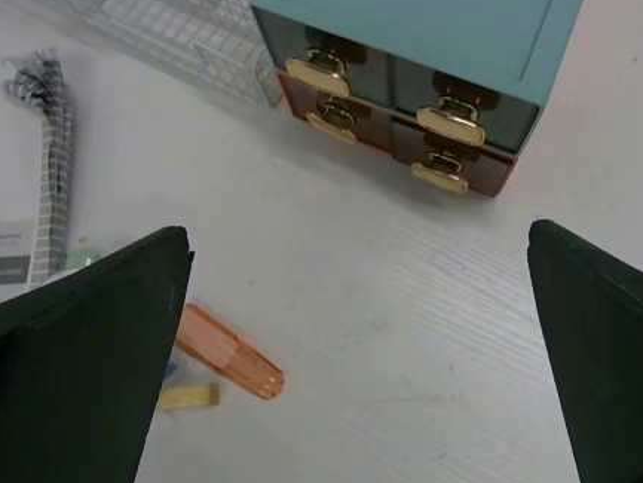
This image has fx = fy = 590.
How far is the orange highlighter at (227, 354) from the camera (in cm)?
36.0
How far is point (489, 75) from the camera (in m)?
0.291
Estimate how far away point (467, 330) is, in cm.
38.7
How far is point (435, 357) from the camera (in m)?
0.382
